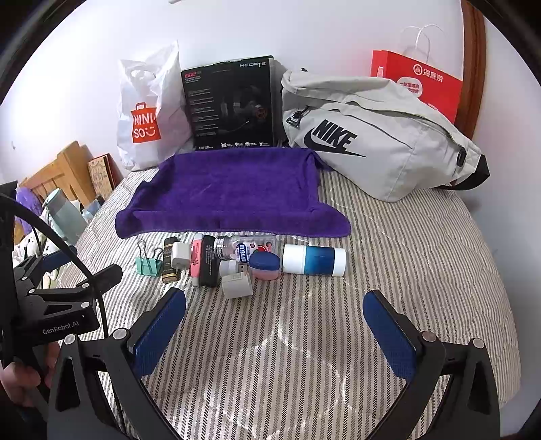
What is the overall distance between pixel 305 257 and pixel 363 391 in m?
0.170

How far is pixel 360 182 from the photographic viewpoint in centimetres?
35.4

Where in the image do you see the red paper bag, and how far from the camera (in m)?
(419, 81), 0.284 m

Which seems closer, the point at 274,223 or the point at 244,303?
the point at 244,303

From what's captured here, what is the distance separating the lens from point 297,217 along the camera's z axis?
27.9 centimetres

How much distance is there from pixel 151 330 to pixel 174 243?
0.715 feet

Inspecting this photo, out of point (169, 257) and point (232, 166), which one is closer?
point (169, 257)

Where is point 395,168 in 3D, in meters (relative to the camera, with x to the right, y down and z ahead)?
(0.194, -0.101, 0.285)

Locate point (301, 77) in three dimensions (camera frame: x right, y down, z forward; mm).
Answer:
(55, -314, 342)

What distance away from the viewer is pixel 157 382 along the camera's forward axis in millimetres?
162

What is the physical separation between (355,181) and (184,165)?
375 millimetres

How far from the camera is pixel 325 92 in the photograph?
33.6 cm

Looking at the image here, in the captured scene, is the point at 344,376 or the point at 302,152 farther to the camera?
the point at 302,152

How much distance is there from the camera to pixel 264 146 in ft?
1.599

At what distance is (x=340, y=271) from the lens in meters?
0.234

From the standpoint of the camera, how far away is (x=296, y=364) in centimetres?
18.4

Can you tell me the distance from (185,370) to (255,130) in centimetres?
48.7

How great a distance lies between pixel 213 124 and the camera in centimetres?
45.0

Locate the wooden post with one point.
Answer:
[473, 67]
